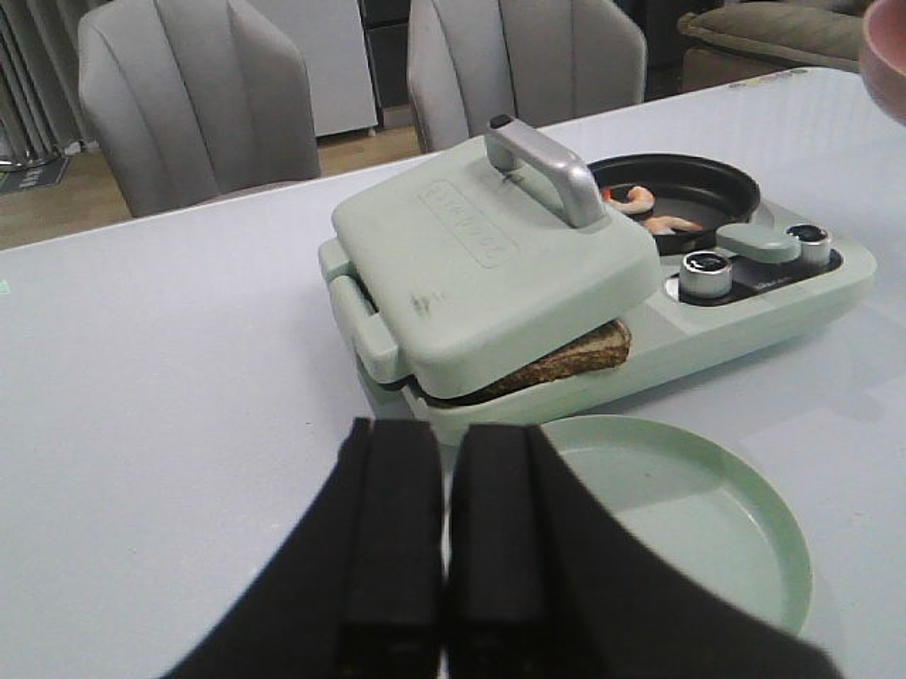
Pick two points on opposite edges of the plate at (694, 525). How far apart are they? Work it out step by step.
Actual size: about 15.4 cm
Edges: (578, 416), (812, 592)
Size in pixels = sqrt((812 - 578)^2 + (592 - 416)^2) = 293 px
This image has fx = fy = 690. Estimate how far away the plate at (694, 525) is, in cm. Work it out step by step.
Depth = focal length * actual size / size in pixels = 690 * 15.4 / 293 = 36.3 cm
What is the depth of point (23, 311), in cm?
68.6
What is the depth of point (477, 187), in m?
0.518
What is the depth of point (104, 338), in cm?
62.8
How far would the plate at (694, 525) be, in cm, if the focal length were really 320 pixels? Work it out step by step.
Depth = focal length * actual size / size in pixels = 320 * 15.4 / 293 = 16.8 cm
